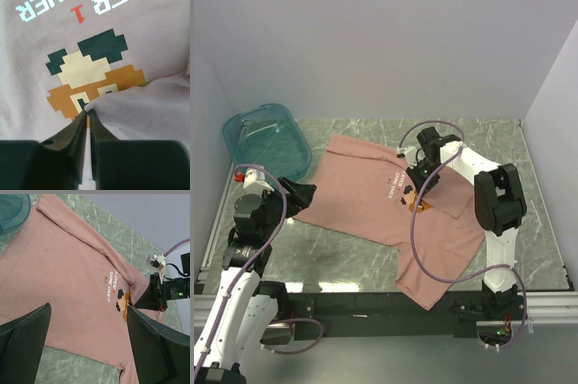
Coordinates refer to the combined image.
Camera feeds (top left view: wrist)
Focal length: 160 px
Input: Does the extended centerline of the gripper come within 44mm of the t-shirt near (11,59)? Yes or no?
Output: No.
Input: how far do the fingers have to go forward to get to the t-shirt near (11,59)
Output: I'd say 2.0in.
